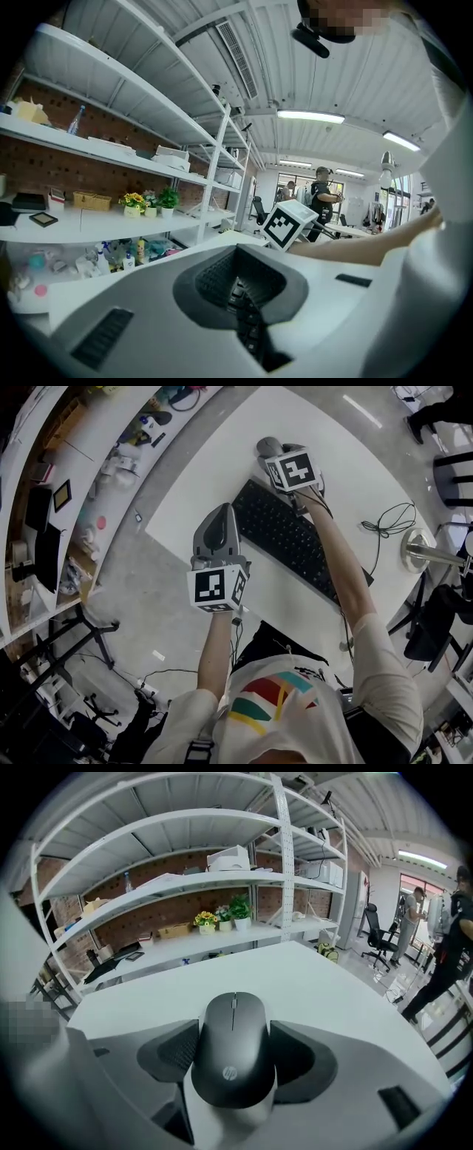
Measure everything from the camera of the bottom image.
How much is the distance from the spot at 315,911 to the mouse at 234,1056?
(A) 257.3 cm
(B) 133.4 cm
A
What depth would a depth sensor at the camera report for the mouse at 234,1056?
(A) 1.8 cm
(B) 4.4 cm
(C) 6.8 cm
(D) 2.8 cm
C
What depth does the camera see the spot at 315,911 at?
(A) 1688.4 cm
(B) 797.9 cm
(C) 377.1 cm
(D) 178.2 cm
D
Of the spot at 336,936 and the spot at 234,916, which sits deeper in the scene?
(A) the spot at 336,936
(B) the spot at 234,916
A
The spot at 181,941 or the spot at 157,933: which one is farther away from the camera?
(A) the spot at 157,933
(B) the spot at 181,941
A
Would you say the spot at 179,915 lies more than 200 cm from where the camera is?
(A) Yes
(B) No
B
